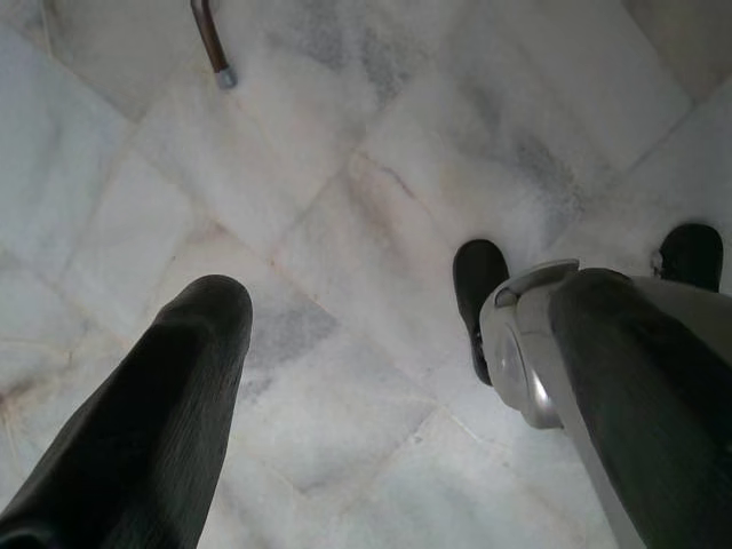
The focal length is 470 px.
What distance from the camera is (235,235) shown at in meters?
0.632

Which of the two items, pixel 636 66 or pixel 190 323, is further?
pixel 636 66

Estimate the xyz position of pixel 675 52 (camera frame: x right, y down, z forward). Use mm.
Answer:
(366, -264, 553)

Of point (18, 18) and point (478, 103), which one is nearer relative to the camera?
point (478, 103)

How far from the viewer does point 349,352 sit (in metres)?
0.631

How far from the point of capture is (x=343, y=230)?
0.615 meters

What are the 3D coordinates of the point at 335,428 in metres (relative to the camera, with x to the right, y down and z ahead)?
(-0.047, 0.215, 0.644)

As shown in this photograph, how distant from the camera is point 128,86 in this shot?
63.0 centimetres

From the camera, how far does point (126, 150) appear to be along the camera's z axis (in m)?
0.639

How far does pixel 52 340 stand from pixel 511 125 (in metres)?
0.716

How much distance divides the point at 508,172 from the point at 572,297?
525 mm

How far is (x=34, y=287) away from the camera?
2.240 ft

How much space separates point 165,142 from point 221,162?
3.34 inches

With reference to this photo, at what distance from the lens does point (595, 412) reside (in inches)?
3.30

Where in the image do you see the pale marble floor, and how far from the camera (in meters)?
[343, 172], 0.607 meters

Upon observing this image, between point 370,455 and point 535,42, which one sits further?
point 370,455

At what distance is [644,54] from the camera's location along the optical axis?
557mm

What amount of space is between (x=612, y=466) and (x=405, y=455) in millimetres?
597
